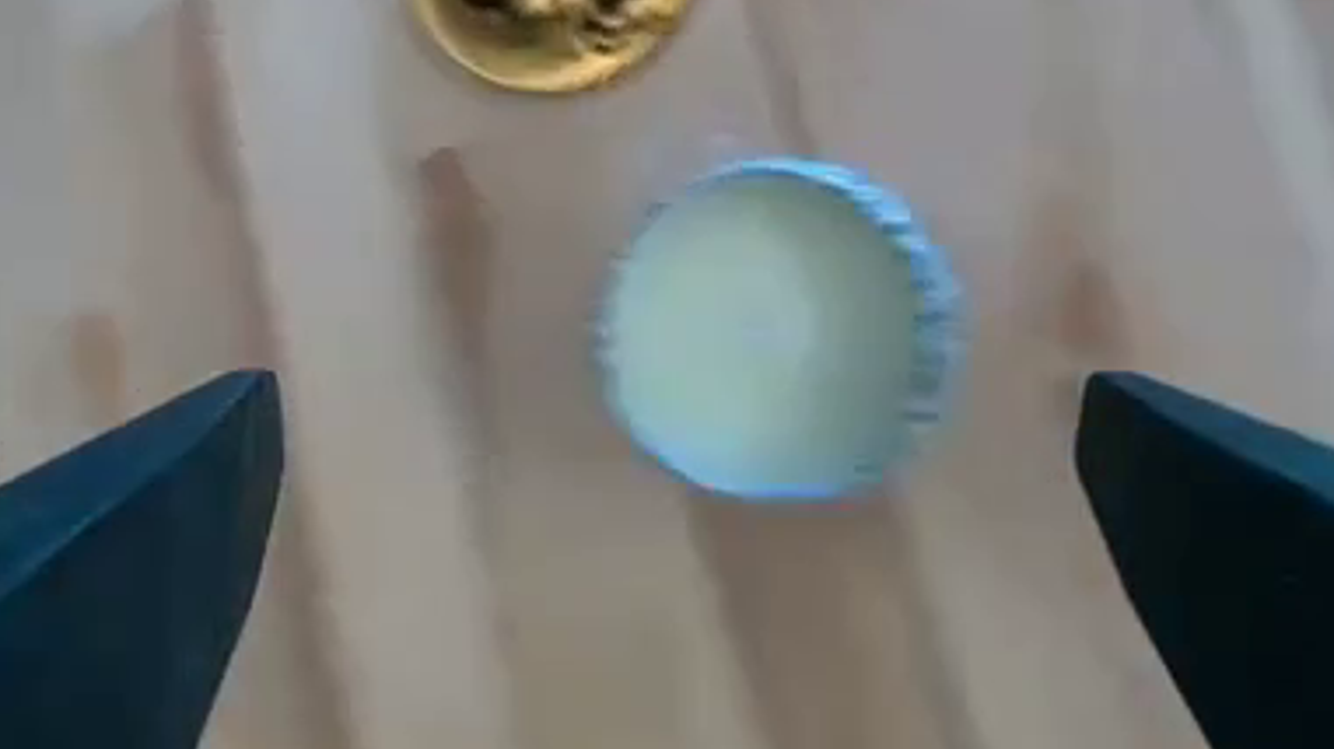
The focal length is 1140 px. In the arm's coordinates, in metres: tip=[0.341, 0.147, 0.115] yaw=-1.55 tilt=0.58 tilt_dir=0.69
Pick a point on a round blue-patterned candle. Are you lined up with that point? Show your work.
Round blue-patterned candle: pixel (779, 320)
Spot straight below the gripper: (864, 370)
Offset right in the picture ≈ -0.015 m
Offset up in the picture ≈ 0.008 m
Picture right, in the arm's axes = (cos(yaw), sin(yaw)) = (cos(-1.55), sin(-1.55)) = (0.021, -1.000)
Picture up, in the arm's axes = (-sin(yaw), cos(yaw)) = (1.000, 0.021)
Move = offset right × picture right + offset up × picture up = -0.015 × (0.021, -1.000) + 0.008 × (1.000, 0.021) = (0.008, 0.015) m
Target = tip + move = (0.341, 0.147) + (0.008, 0.015) = (0.349, 0.162) m
Distance to move = √(0.008² + 0.015²) = 0.017 m
Lined up (within 0.02 m)? 0.017 < 0.02, so yes
